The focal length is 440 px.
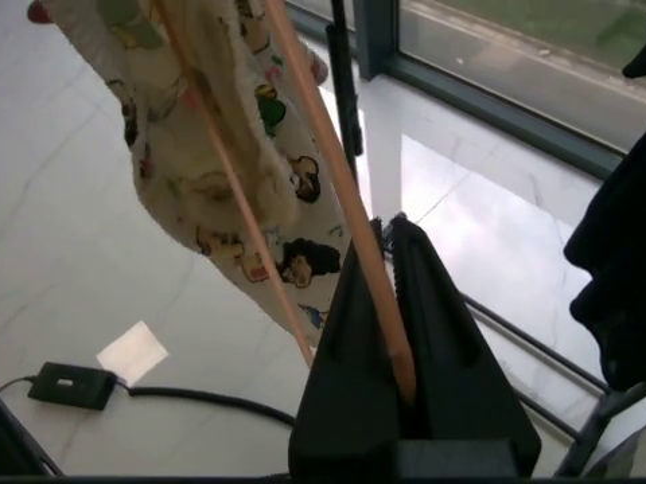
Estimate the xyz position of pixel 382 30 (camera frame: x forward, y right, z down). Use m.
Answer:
(1.549, 0.219, -0.767)

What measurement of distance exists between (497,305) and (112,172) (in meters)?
1.379

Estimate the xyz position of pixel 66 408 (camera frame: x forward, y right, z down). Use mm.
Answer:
(1161, -669, 435)

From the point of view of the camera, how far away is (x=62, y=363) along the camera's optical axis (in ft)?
3.945

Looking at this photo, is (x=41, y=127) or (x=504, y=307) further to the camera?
(x=41, y=127)

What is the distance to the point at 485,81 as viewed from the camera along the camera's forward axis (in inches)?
56.98

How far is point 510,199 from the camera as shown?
1266 millimetres

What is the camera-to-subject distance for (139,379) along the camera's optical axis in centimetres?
116.9

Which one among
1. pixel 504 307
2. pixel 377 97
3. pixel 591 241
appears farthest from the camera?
pixel 377 97

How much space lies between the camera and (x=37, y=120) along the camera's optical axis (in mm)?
1855

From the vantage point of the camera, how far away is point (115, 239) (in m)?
1.431

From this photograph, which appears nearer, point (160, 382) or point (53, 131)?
point (160, 382)

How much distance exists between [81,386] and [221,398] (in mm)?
379

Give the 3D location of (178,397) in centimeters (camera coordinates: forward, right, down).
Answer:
(113.9, -37.2, 40.3)

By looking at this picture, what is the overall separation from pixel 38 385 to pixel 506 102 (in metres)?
1.638

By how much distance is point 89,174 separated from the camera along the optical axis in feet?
5.321

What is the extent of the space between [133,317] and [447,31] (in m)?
1.347

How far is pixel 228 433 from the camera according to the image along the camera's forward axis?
3.522 ft

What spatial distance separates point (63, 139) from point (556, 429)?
1.940 meters

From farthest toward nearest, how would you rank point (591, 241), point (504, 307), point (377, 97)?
point (377, 97), point (504, 307), point (591, 241)

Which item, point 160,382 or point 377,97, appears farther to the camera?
point 377,97

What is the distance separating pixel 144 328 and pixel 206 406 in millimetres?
297

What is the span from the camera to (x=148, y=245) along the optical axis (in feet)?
4.585
